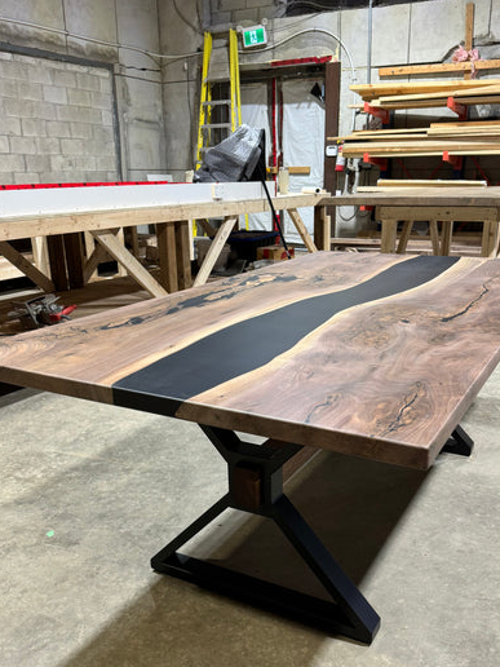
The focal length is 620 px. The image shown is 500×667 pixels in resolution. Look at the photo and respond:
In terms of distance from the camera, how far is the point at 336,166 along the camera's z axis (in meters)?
6.77

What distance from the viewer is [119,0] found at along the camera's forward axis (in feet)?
22.7

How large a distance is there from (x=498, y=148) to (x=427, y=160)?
1.06 meters

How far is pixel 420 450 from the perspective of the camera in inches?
29.3

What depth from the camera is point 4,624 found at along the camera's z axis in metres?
1.38

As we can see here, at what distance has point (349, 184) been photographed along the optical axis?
22.6 ft

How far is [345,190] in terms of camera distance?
22.8 feet

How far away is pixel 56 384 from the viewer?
1048 millimetres

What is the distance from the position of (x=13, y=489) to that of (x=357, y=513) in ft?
3.68

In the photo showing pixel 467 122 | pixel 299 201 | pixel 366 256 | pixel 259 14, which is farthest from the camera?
pixel 259 14

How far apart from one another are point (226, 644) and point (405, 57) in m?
6.33

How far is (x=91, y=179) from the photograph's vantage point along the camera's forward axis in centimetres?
675

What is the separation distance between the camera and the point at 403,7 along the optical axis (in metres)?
6.25

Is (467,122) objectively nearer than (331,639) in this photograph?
No

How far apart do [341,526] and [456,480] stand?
0.50m

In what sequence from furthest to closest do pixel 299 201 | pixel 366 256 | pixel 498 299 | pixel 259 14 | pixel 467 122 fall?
pixel 259 14
pixel 467 122
pixel 299 201
pixel 366 256
pixel 498 299

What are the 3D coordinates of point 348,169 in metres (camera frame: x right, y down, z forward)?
(1.07, -1.76, 6.79)

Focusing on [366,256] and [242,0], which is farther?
[242,0]

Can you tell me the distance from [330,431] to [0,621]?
3.42 ft

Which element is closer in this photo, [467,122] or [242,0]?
[467,122]

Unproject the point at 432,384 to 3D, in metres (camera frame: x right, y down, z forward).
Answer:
(0.30, 0.08, 0.99)

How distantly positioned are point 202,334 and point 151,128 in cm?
674

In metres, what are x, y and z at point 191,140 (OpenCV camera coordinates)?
(-0.69, -2.31, 7.59)
